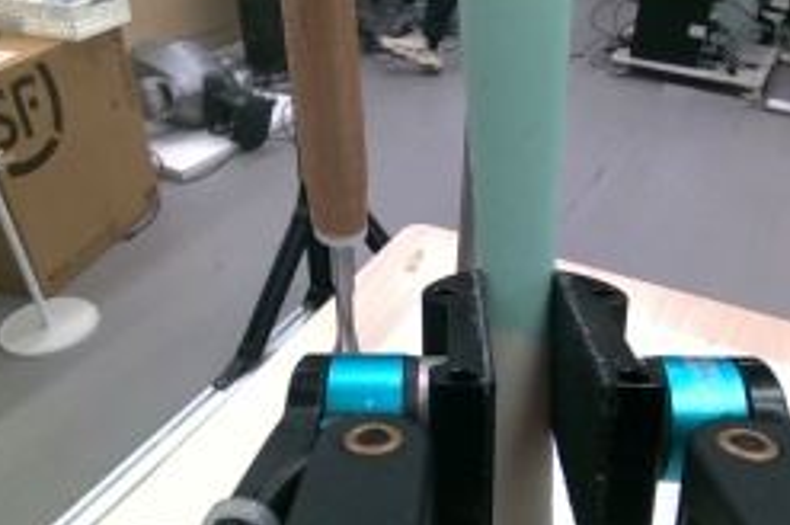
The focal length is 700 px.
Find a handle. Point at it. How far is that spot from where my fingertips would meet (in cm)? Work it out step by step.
Where the fingertips would meet: at (510, 346), depth ≈ 11.4 cm
Handle: at (324, 174), depth ≈ 19.7 cm
Ahead = object depth − fingertip depth = 19.7 − 11.4 = 8.3 cm
Right of the fingertips ≈ -4.6 cm
Down from the fingertips ≈ -4.3 cm
Distance = √(ahead² + right² + down²) = √(8.3² + (-4.6)² + (-4.3)²) = 10.4 cm
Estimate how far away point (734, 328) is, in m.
0.65
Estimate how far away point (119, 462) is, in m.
1.27
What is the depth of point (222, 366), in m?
1.50
